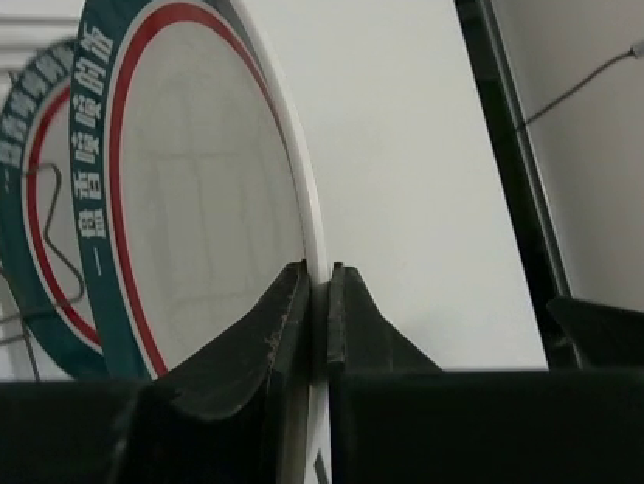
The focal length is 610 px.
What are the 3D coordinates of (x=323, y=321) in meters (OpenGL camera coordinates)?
(0.000, -0.017, -0.130)

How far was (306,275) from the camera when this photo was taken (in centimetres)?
13.1

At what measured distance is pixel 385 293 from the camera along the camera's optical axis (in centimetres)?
62.5

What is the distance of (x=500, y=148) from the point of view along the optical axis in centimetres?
100.9

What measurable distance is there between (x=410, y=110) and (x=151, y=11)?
0.534 metres

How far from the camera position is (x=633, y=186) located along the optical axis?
2.866 ft

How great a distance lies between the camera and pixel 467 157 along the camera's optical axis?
2.458 ft

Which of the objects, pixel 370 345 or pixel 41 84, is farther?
pixel 41 84

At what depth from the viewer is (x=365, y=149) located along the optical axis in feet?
2.095

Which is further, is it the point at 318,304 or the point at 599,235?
the point at 599,235

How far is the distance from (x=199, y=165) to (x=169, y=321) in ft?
0.207

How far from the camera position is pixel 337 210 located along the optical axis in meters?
0.600

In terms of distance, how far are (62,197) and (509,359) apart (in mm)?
561

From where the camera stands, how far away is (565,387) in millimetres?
33

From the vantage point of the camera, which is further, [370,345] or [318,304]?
[318,304]

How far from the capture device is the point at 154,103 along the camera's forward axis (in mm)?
201

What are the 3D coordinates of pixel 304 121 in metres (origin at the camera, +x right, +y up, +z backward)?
(-0.016, 0.118, -0.590)

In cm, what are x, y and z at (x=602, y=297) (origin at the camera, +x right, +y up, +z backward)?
(44.3, -8.7, -94.3)

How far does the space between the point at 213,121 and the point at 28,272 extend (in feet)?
0.861

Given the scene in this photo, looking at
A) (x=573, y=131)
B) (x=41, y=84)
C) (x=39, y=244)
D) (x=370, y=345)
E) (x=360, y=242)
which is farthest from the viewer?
(x=573, y=131)

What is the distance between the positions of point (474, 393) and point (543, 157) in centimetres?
100.8

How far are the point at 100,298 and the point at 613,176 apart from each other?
837 millimetres

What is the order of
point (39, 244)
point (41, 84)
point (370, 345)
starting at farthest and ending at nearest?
point (39, 244) → point (41, 84) → point (370, 345)
